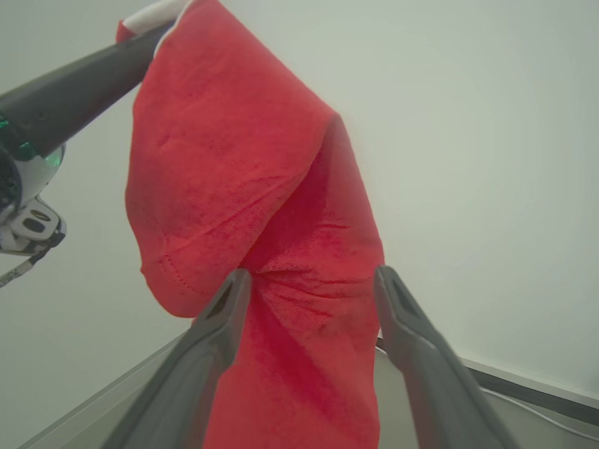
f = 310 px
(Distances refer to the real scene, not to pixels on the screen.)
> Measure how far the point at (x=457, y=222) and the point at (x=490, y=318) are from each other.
approximately 21.6 cm
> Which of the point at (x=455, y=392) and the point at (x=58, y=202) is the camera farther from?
the point at (x=58, y=202)
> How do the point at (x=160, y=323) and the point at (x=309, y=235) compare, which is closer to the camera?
the point at (x=309, y=235)
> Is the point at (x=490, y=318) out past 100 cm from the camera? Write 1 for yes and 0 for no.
0
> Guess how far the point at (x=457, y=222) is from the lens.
approximately 57.2 cm
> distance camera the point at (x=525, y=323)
approximately 55.6 cm
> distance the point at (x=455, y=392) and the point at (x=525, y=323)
approximately 65.4 cm
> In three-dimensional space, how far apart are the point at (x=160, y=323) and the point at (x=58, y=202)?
approximately 39.3 cm
